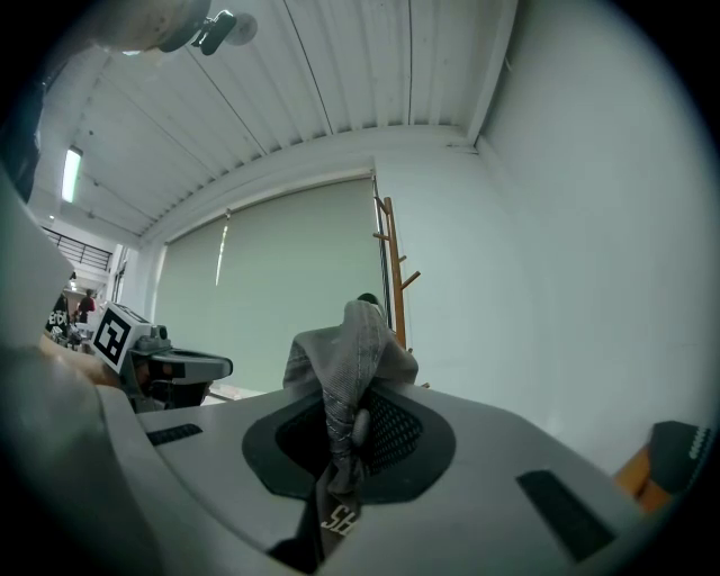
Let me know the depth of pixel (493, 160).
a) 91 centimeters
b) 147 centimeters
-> a
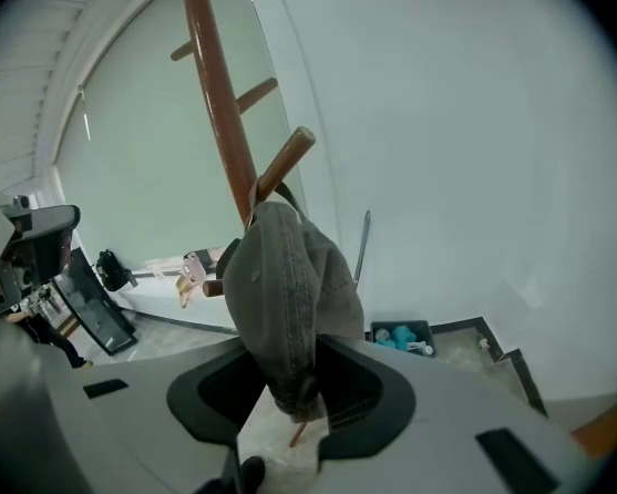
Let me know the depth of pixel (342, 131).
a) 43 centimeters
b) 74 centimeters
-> a
